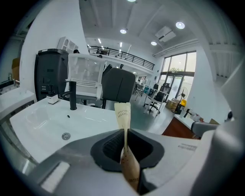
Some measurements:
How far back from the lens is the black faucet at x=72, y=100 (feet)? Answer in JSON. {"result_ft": 0.9}
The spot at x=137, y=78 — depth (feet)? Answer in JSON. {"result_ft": 21.9}
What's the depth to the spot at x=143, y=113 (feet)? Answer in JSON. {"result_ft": 5.2}
